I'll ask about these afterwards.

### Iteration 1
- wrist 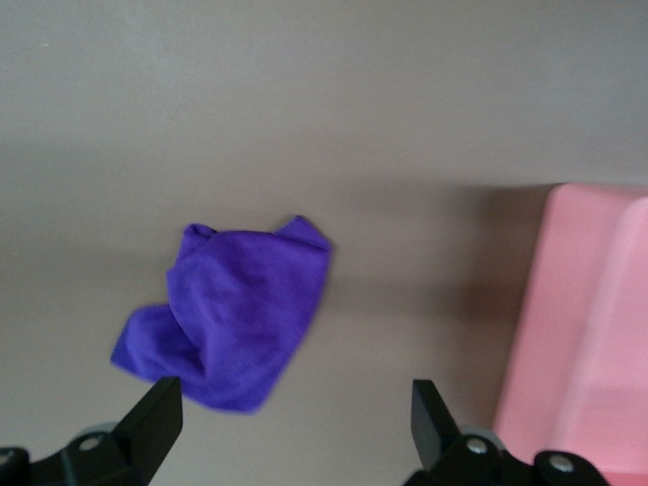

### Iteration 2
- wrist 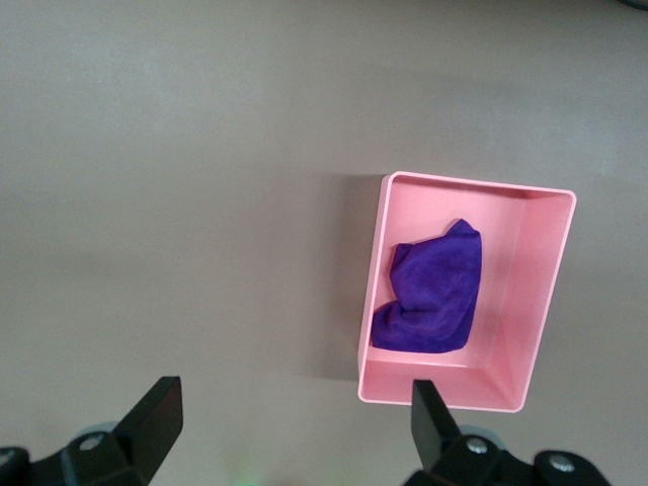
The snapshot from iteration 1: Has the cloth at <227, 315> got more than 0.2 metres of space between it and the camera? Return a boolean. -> true
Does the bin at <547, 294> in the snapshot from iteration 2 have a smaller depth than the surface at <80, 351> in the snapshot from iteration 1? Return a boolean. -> false
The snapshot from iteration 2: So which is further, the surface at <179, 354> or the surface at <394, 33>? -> the surface at <179, 354>
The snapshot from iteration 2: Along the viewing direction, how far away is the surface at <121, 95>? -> 0.539 metres
